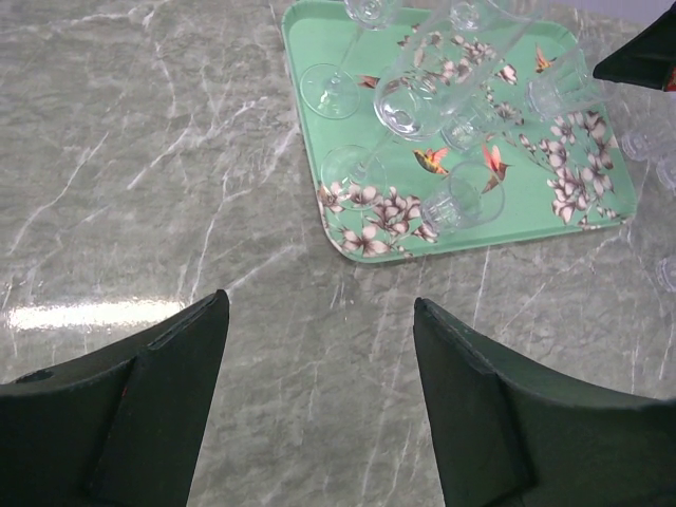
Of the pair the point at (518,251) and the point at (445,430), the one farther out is the point at (518,251).
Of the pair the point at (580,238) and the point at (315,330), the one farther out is the point at (580,238).
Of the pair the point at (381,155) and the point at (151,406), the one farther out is the point at (381,155).
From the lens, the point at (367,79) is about 474 millimeters away.
